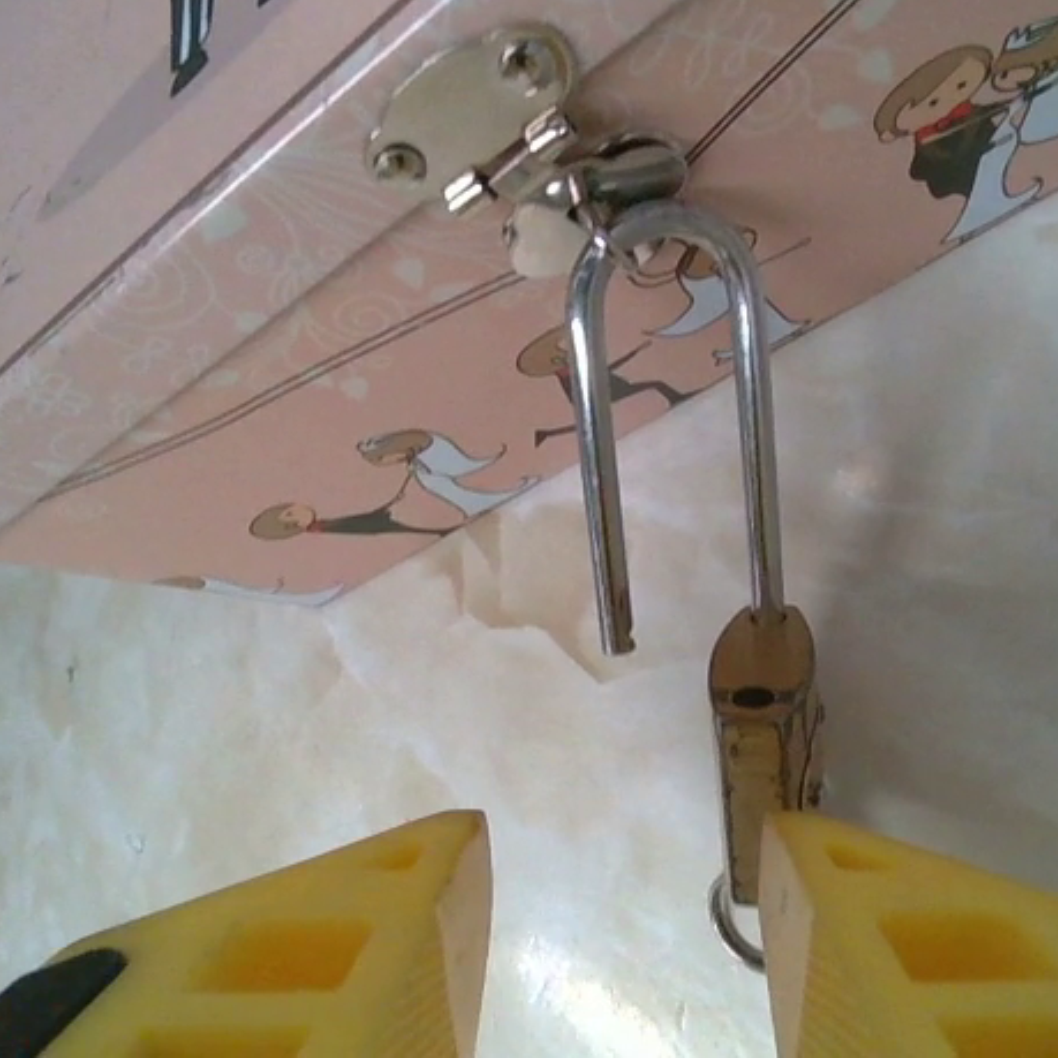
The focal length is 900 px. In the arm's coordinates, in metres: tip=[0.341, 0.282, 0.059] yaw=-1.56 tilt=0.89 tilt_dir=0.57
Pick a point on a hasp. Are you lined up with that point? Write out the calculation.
Hasp: at (487, 104)
Spot straight below the gripper: (712, 833)
Gap right in the image ≈ 0.004 m
Gap up in the image ≈ 0.069 m
Image right, in the arm's axes = (cos(yaw), sin(yaw)) = (cos(-1.56), sin(-1.56)) = (0.011, -1.000)
Image up, in the arm's axes = (-sin(yaw), cos(yaw)) = (1.000, 0.011)
Move = gap right · image right + gap up · image up = 0.004 · (0.011, -1.000) + 0.069 · (1.000, 0.011) = (0.069, -0.003) m
Goal = tip + move = (0.341, 0.282) + (0.069, -0.003) = (0.410, 0.279) m
Distance to move = √(0.069² + (-0.003)²) = 0.069 m
Lined up (within 0.02 m)? 0.069 ≥ 0.02, so no
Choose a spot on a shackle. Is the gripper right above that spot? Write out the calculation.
Shackle: at (754, 390)
Spot straight below the gripper: (712, 833)
Gap right in the image ≈ 0.013 m
Gap up in the image ≈ 0.050 m
Image right, in the arm's axes = (cos(yaw), sin(yaw)) = (cos(-1.56), sin(-1.56)) = (0.011, -1.000)
Image up, in the arm's axes = (-sin(yaw), cos(yaw)) = (1.000, 0.011)
Move = gap right · image right + gap up · image up = 0.013 · (0.011, -1.000) + 0.050 · (1.000, 0.011) = (0.050, -0.012) m
Goal = tip + move = (0.341, 0.282) + (0.050, -0.012) = (0.391, 0.270) m
Distance to move = √(0.050² + (-0.012)²) = 0.051 m
Lined up (within 0.02 m)? 0.051 ≥ 0.02, so no
